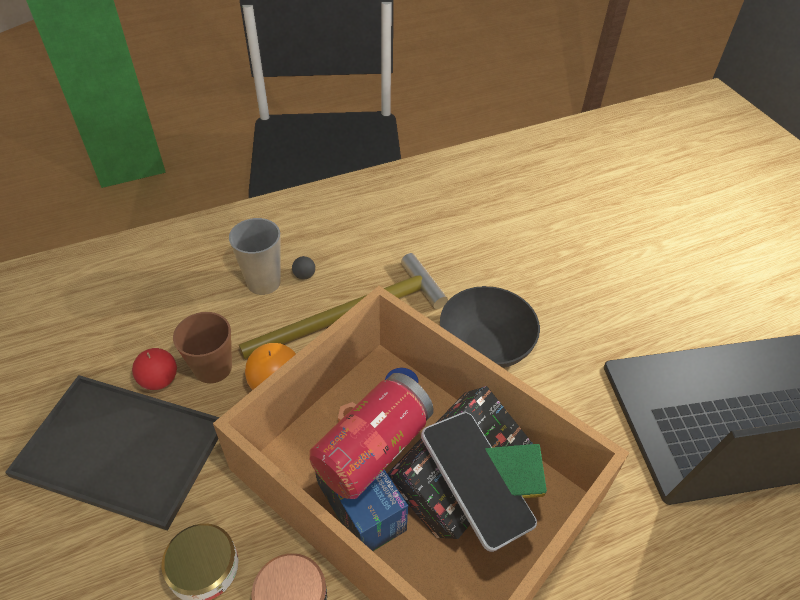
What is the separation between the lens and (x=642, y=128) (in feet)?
4.739

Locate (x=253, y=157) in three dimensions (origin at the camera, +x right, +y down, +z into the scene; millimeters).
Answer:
(-430, -418, 2018)

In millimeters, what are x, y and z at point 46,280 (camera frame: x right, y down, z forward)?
(-585, -32, 1137)

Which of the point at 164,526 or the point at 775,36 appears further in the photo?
the point at 775,36

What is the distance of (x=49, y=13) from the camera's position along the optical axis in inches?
83.09

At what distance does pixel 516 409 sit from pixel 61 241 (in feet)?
6.764

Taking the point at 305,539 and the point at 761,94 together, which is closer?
the point at 305,539

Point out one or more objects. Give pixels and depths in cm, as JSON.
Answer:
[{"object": "cup", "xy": [259, 263], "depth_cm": 105.7}]

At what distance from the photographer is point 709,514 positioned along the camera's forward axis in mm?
893

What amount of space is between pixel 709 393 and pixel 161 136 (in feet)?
8.076

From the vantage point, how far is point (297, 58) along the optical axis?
2007mm

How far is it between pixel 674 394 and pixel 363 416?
485mm

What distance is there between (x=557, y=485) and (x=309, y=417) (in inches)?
13.85

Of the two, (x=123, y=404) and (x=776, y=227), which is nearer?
(x=123, y=404)

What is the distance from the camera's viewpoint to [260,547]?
0.854 meters

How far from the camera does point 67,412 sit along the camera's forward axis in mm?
971

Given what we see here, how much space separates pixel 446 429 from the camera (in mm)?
826

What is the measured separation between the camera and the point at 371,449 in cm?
77.9
